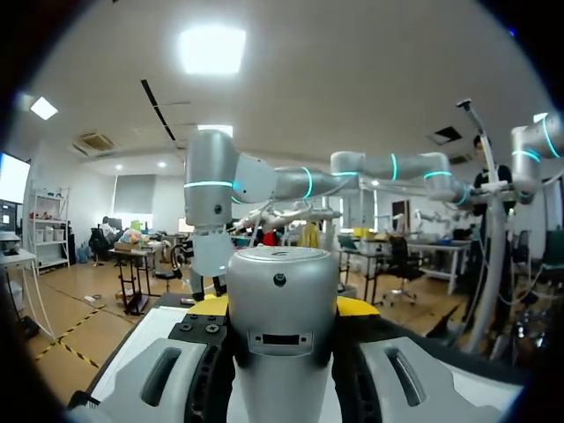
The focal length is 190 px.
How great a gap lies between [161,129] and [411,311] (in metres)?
4.580

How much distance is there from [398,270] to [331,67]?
264.4 cm

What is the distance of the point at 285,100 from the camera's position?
2.098m

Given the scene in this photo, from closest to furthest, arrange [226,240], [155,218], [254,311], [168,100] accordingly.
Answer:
[254,311] < [226,240] < [168,100] < [155,218]

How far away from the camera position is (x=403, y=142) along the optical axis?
289.8 cm

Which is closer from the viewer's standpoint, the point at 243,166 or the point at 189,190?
the point at 189,190

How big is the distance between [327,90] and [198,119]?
1.935 meters

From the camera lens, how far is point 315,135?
307.5cm

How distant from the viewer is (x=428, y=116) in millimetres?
1876

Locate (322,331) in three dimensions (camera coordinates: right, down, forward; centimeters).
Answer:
(1.6, 5.1, 7.1)

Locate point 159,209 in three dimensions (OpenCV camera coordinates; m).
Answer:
(-3.186, -0.223, 3.919)

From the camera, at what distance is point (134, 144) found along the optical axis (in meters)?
2.644

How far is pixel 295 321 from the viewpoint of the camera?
6.7 centimetres

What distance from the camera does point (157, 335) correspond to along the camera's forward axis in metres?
0.287

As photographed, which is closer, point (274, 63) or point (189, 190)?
point (189, 190)

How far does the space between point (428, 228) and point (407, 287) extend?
159.2 cm

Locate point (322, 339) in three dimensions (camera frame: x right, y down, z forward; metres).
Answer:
(0.016, 0.055, 0.070)

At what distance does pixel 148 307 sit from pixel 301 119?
3353 millimetres

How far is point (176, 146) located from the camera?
3.197 meters

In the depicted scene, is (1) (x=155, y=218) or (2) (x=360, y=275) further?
(1) (x=155, y=218)

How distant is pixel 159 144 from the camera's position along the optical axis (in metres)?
2.947

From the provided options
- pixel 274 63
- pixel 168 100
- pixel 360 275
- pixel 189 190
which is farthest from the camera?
pixel 360 275

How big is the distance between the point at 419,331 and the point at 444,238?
80.60 inches
